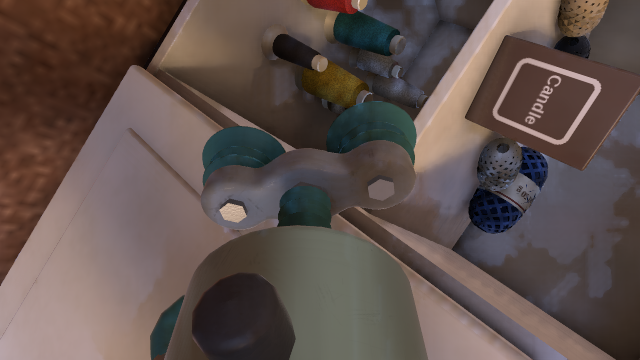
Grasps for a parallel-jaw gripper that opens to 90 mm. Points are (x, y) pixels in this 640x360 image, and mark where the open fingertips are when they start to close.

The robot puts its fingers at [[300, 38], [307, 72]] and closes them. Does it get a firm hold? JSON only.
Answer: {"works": true}

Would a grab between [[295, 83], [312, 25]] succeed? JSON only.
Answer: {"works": true}

